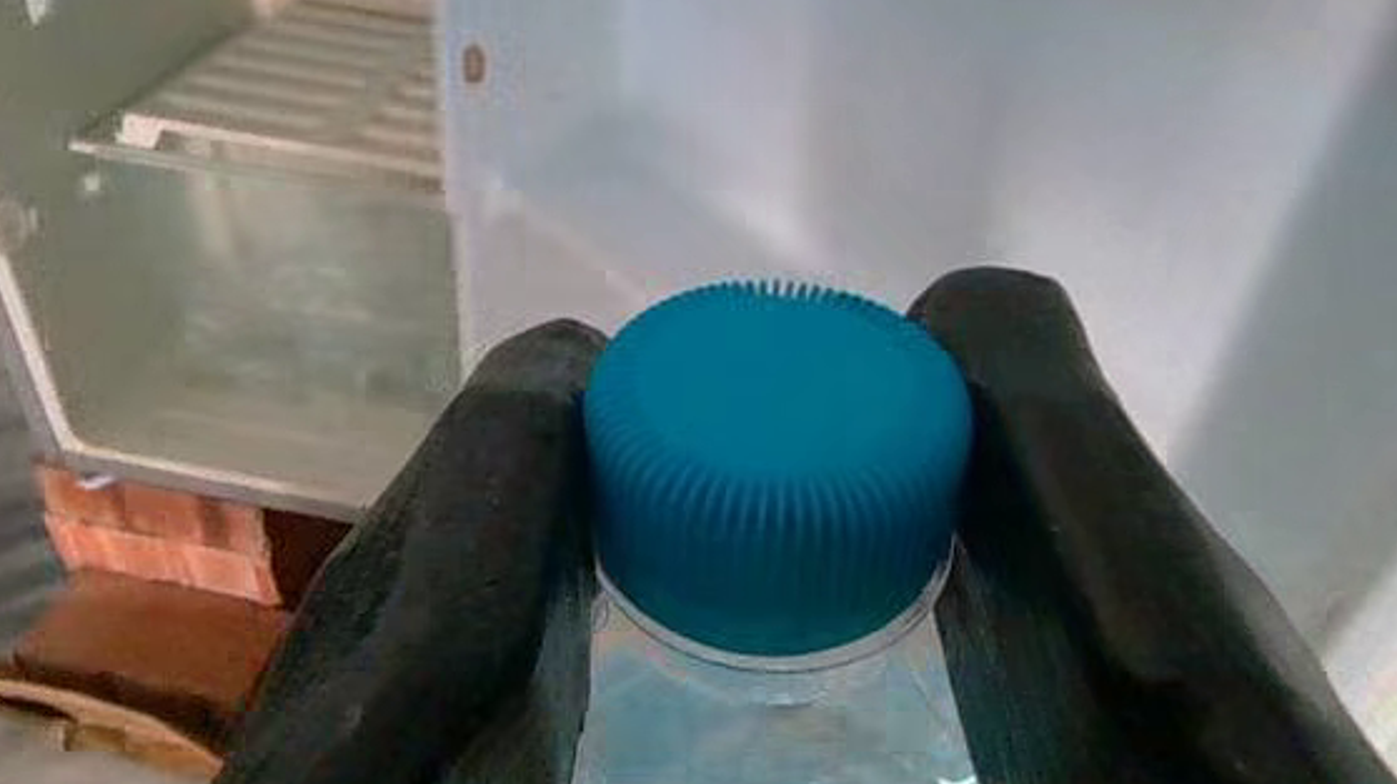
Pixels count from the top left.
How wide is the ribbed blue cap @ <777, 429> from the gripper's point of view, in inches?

Approximately 1.0 inches.

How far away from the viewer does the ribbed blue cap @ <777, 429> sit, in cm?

Approximately 7.3 centimetres.

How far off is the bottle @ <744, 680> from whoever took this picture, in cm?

Approximately 7.6 centimetres.

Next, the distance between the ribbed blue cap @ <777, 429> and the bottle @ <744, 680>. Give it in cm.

Approximately 2.0 centimetres.

